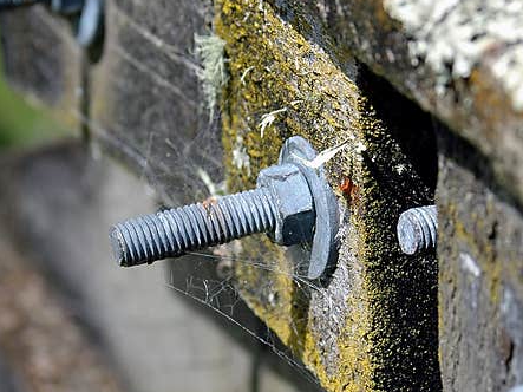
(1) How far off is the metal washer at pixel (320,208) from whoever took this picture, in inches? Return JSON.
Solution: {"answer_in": 21.6}
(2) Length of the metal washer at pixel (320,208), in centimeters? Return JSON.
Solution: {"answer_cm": 3.7}
